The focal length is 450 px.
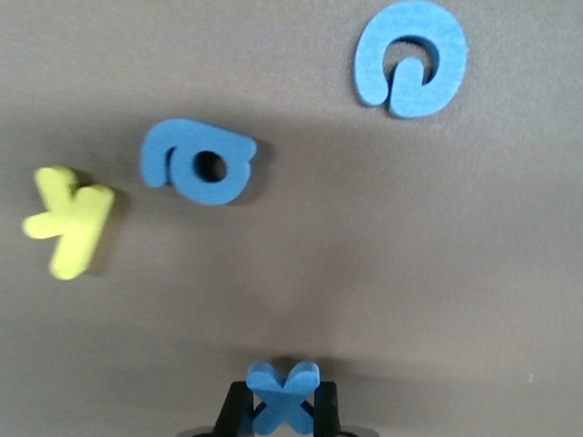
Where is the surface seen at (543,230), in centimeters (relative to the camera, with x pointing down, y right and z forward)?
(0.4, 8.2, 14.2)

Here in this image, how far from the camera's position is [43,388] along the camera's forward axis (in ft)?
0.56

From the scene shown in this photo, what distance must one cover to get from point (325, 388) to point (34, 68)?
0.14 metres

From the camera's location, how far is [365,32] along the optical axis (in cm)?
13.0

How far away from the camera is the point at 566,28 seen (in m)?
0.13

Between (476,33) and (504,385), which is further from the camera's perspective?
(504,385)

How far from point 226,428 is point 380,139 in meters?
0.10

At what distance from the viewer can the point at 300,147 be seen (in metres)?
0.14

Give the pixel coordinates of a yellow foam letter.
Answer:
[71,217]

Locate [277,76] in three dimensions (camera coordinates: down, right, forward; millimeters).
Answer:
(-43, -4, 140)

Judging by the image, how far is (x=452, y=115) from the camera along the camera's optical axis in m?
0.14

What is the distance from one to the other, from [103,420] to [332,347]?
9.3 centimetres

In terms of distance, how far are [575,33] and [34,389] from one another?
0.719 ft

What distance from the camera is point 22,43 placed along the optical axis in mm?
144

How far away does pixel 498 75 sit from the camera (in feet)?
0.44

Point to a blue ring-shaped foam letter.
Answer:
(410,57)

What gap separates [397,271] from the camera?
5.89 inches
